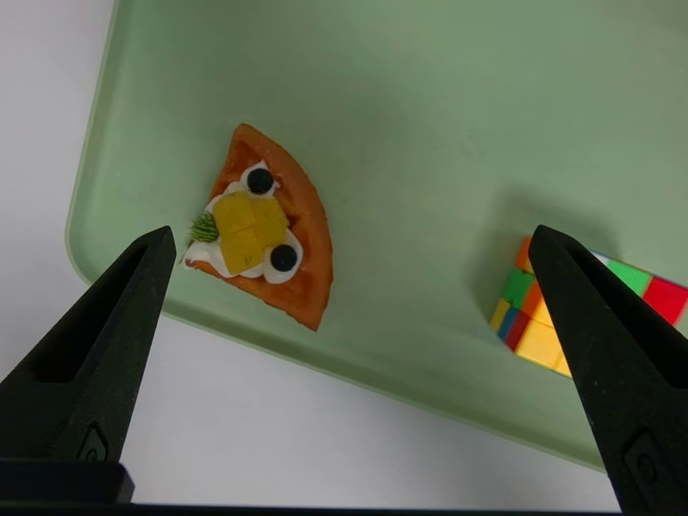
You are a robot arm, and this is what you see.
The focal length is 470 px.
How far does the camera sit from the point at [426, 260]? Report lengths in cm. Answer: 26.7 cm
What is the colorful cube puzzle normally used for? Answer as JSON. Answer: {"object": "puzzle cube", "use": "twisting its sides to match the colors as a game"}
I'd like the distance from the camera to the point at [292, 466]. Report lengths in cm. Answer: 29.1 cm
Who's farther from the camera here, the waffle @ [267, 230] or the point at [373, 486]? Answer: The point at [373, 486]
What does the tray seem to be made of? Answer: Smooth plastic, by the look of it
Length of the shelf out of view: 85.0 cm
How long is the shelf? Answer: The shelf is 85.0 cm long.
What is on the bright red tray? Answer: The tray is actually light green, and it holds a toy-like food wedge and a multicolored cube.
